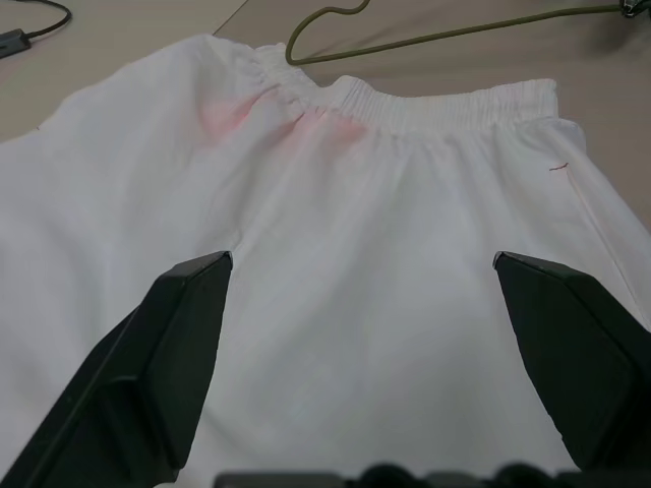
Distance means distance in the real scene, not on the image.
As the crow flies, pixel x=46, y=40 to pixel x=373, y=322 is 49.8 cm.
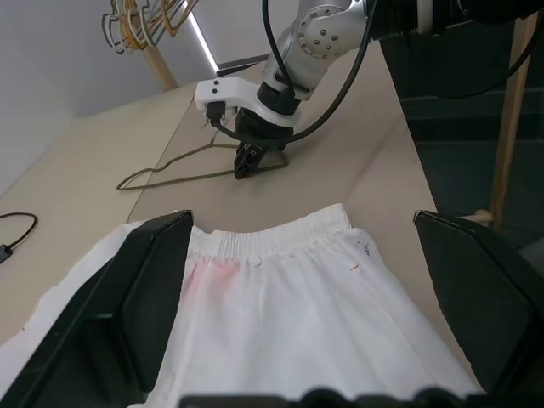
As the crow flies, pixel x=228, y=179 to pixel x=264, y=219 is 10.2 cm.
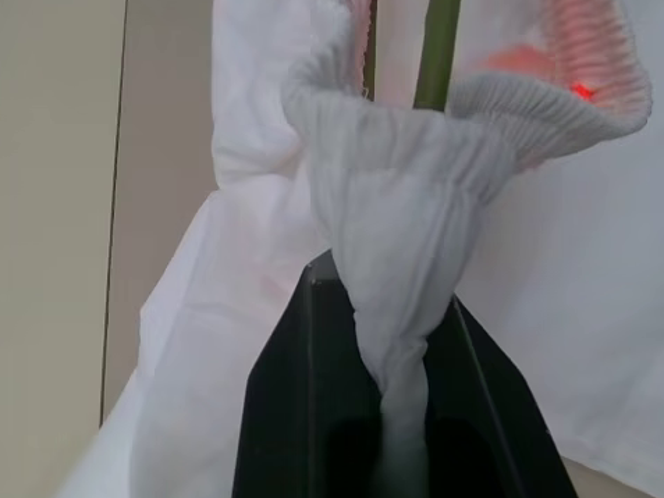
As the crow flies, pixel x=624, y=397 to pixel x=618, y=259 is 5.5 cm.
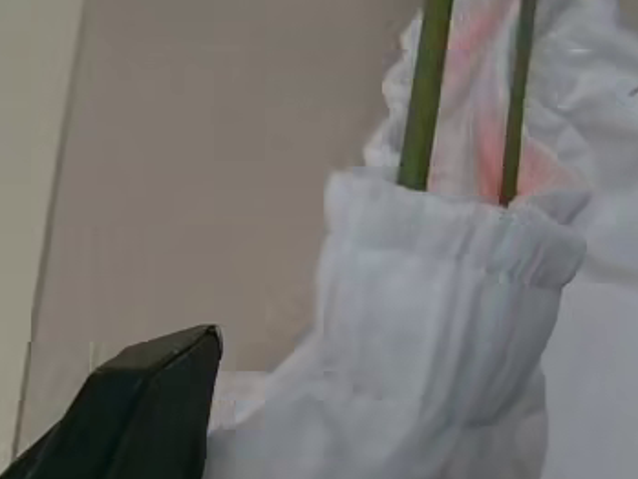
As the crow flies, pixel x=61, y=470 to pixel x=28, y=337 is 27.3 cm.
